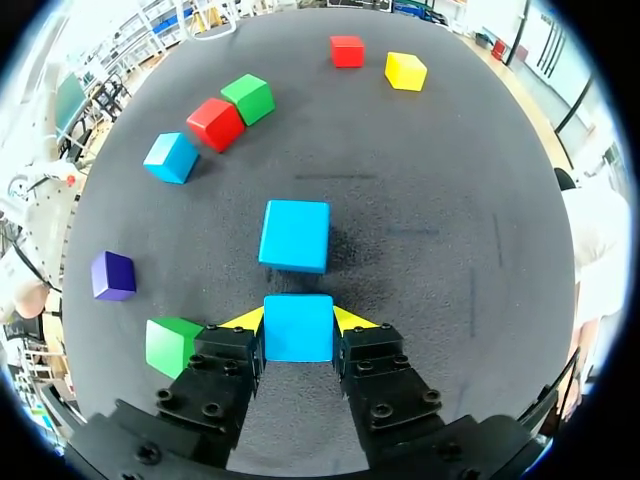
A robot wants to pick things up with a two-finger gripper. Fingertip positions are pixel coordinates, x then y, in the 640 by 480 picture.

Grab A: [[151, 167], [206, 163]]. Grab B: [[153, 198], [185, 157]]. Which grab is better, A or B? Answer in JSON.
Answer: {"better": "A", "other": "finger_hits_object"}

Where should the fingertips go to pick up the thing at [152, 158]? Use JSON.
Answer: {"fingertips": [[154, 176], [185, 180]]}

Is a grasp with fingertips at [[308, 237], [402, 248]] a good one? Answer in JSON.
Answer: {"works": false, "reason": "finger_hits_object"}

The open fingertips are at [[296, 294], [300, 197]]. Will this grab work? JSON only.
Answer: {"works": true}

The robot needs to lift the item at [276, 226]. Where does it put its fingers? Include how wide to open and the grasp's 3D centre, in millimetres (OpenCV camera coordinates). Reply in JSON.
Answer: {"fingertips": [[254, 239], [349, 247]], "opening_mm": 53, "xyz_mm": [-3, 6, 115]}

